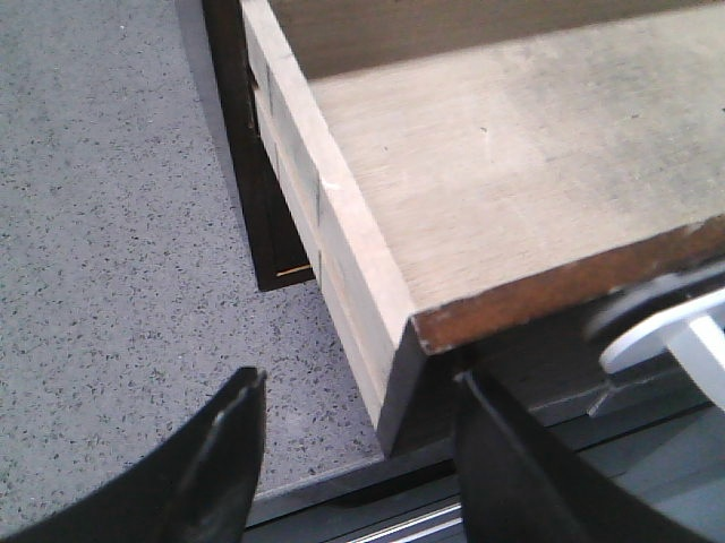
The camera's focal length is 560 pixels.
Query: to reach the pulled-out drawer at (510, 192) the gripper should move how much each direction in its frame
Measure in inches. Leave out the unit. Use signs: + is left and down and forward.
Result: -2.5, -0.5, +5.0
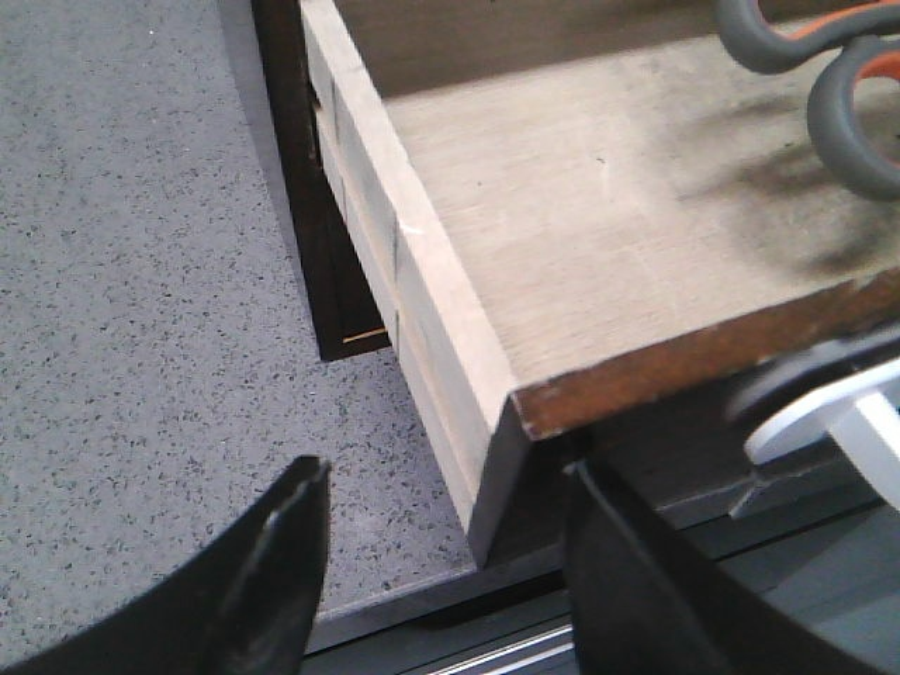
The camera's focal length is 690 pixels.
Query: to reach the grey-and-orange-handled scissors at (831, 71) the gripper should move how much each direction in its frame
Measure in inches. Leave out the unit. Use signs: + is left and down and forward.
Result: -4.1, -2.6, +4.0
